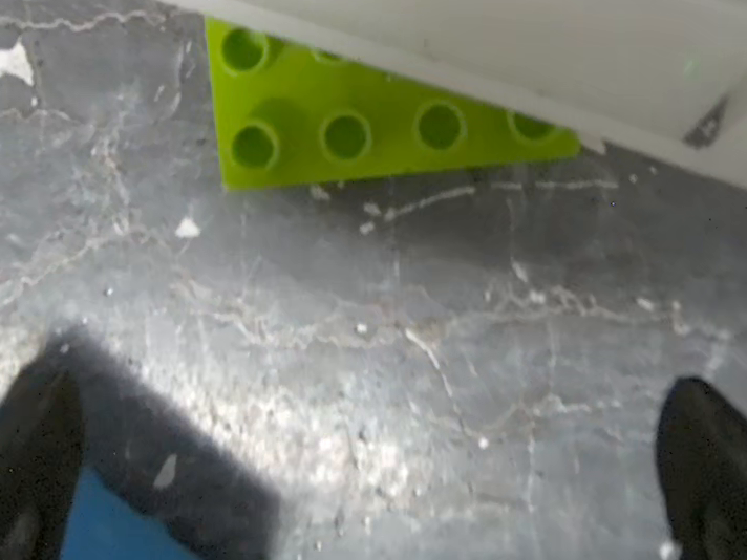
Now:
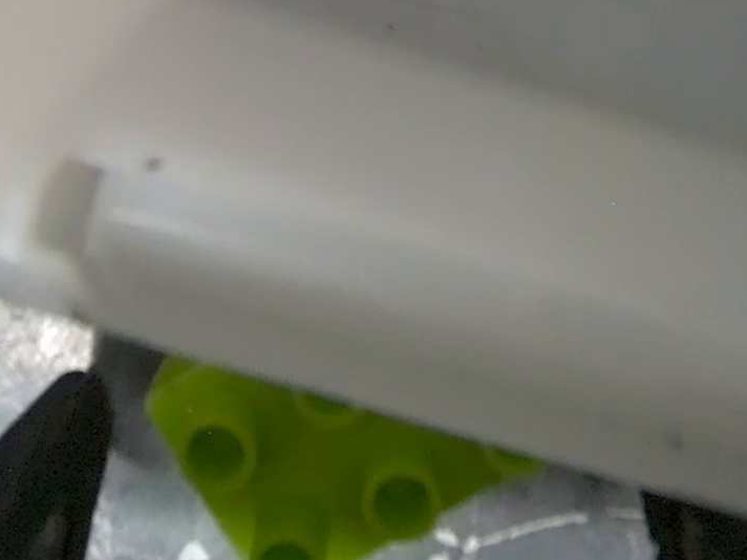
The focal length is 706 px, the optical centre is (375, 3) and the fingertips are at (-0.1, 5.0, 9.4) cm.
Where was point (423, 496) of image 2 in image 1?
[361, 138]
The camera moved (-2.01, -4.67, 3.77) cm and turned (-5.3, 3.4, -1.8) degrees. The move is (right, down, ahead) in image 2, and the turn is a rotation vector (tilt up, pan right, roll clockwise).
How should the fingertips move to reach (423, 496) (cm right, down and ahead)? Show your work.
In image 1: (361, 138)
Lens distortion: small
Without the rotation = (361, 138) rotated by (5.3, -3.4, 1.8) degrees = (316, 70)
Disparity in y = 70 - 496 = -426 px
Pixels from centre = 70 - 3 = 67 px
Depth = (focal length * move down - pixels from centre * move ahead) / disparity = (706 * (-4.67) - 67 * 3.77) / (-426) = (-3297.02 - 252.59) / (-426) = -3549.61 / (-426) = 8.3 cm
Right of the camera ≈ 0.6 cm
Down from the camera ≈ 5.5 cm
From the fingertips = (right, down, depth) - fingertips = (0.6, 5.5, 8.3) - (-0.1, 5.0, 9.4) = (0.7, 0.5, -1.1) cm
If I closed now, would that point be between the fingertips? yes
